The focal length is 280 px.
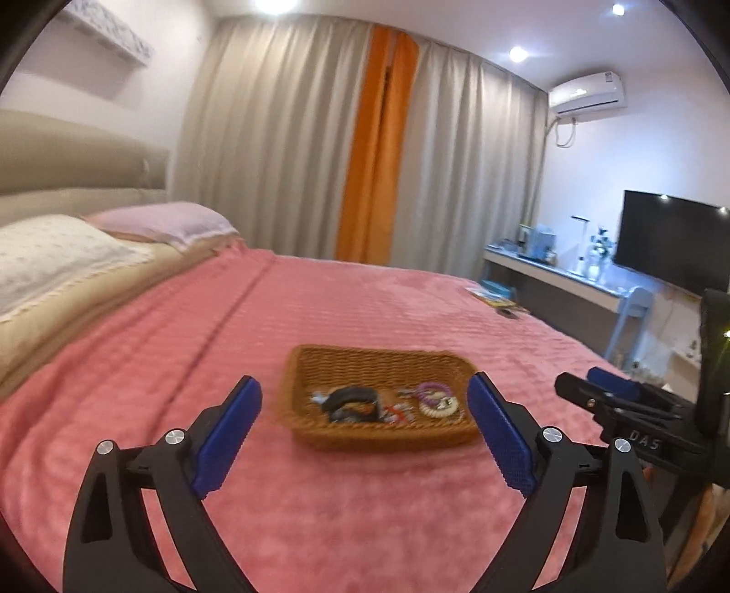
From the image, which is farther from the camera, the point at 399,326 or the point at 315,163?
the point at 315,163

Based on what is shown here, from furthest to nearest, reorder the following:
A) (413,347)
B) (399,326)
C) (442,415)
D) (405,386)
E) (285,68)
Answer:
(285,68)
(399,326)
(413,347)
(405,386)
(442,415)

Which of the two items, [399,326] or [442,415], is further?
[399,326]

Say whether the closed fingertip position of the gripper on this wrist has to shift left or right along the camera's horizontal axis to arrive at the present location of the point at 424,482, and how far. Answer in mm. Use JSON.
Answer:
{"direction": "right", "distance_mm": 66}

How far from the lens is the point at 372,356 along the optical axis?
1.426ft

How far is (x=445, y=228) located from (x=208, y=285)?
187.7 centimetres

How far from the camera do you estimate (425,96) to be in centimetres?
178.3

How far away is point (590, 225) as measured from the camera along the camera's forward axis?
61.70 inches

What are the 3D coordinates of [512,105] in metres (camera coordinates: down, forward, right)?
(-1.846, 1.882, 1.386)

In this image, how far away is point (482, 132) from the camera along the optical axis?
1926 mm

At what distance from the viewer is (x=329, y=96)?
1.677 metres

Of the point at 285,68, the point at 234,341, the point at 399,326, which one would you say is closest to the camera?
the point at 234,341

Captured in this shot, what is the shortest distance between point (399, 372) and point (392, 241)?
5.951 ft

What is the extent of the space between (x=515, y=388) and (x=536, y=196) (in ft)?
7.923

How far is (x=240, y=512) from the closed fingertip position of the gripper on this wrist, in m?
0.204

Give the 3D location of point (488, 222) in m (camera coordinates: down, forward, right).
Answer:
(-0.686, 2.182, 1.064)

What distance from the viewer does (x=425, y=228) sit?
2.141 m

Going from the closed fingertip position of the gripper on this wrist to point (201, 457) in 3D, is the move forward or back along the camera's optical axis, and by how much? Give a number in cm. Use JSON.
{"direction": "back", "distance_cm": 6.8}

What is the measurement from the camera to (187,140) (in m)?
1.599

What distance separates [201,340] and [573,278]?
1718 mm

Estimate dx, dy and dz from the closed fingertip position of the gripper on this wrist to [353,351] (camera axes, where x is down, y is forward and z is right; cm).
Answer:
(4.1, 30.1, -1.7)

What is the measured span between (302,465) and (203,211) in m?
1.178

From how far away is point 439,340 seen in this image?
0.647 meters

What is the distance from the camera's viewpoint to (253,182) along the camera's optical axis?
70.73 inches

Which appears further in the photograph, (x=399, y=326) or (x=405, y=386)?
(x=399, y=326)

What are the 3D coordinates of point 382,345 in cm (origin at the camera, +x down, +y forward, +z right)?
(9.1, 58.5, 3.7)

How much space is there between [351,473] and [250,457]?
0.113 m
